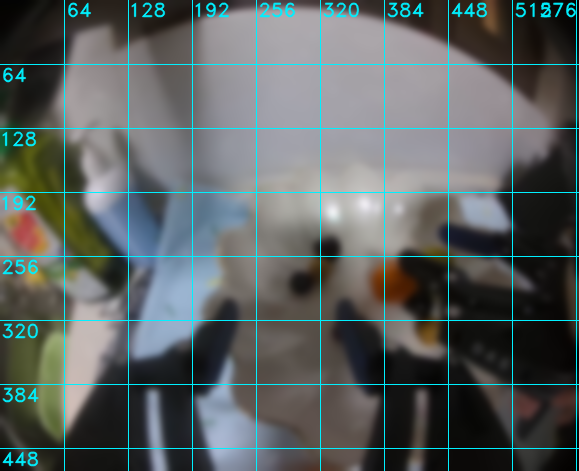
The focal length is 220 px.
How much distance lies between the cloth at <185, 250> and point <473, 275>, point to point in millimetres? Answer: about 330 mm
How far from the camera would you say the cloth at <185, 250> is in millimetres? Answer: about 245 mm
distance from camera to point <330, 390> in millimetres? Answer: about 145 mm
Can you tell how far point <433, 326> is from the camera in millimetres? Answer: about 155 mm
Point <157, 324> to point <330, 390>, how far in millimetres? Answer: about 177 mm
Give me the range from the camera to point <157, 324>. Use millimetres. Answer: about 192 mm
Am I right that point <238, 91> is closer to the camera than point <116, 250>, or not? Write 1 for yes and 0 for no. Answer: 1
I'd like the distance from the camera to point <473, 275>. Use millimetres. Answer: about 176 mm
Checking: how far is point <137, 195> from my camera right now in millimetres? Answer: about 184 mm
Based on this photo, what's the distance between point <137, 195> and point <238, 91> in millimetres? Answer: about 142 mm
